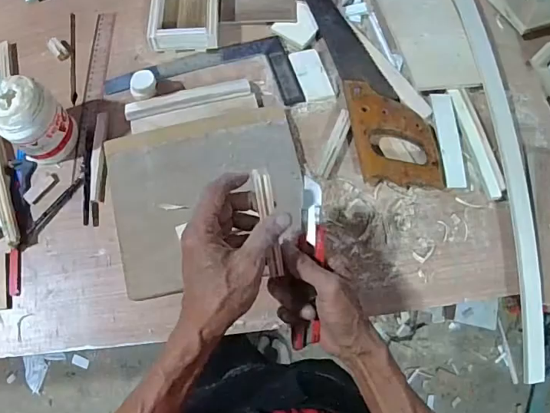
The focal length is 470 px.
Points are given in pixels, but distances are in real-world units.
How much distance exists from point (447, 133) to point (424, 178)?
0.283ft

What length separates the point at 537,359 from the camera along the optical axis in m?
0.524

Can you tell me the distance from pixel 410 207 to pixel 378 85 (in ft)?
0.549

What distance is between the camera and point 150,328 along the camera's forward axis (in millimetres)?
540

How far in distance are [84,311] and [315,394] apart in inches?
11.94

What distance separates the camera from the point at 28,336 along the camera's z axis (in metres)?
0.533

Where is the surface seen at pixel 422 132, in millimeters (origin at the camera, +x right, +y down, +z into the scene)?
(197, -102, 605)

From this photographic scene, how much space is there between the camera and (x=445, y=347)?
1.327 m

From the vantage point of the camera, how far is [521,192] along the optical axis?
0.576 m

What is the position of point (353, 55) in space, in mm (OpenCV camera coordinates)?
(112, -212, 630)

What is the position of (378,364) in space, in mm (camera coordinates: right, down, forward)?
(101, 144, 422)

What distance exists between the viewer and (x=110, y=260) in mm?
562

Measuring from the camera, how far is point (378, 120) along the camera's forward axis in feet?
1.954

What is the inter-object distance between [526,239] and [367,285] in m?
0.227

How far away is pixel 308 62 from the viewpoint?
0.639 metres

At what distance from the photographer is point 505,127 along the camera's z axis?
599mm
